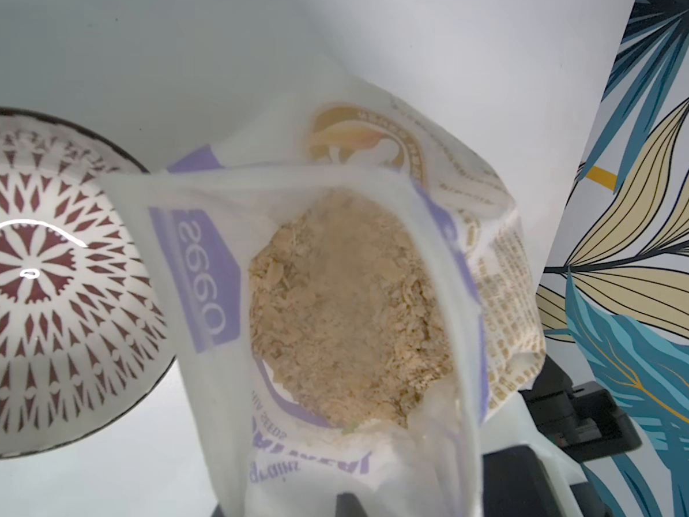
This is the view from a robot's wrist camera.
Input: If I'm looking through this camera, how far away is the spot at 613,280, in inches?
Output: The camera is 22.1in from the spot at 613,280.
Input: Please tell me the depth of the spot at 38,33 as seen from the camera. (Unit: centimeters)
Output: 14.3cm from the camera.
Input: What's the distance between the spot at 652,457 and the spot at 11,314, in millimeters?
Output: Approximately 687mm.
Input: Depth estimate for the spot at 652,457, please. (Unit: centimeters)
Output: Estimated at 53.5cm.
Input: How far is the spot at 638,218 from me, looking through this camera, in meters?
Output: Approximately 0.544m.
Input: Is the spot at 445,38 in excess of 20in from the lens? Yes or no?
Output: no
